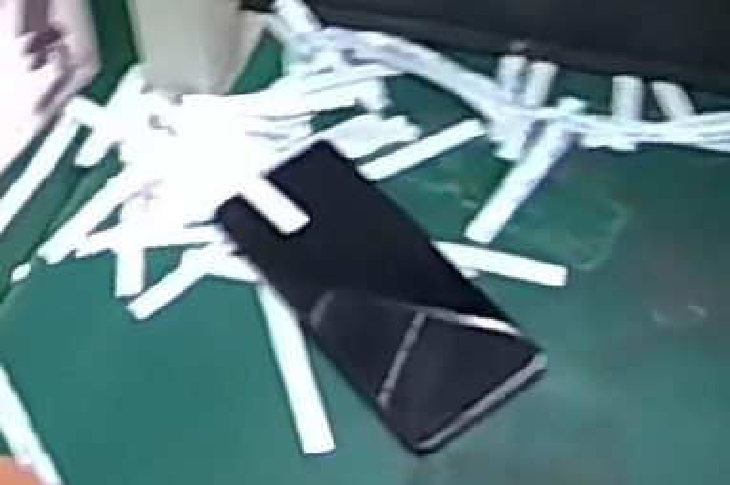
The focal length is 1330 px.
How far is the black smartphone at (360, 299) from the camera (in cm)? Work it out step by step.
Edge pixels: (270, 167), (485, 417)
Physical size parallel to the image plane ≈ 15.3 cm
Size in the image = √((485 - 270)² + (417 - 167)²) = 330 px
Distance from the camera = focal length × physical size / size in the image = 1330 × 15.3 / 330 = 61.7 cm
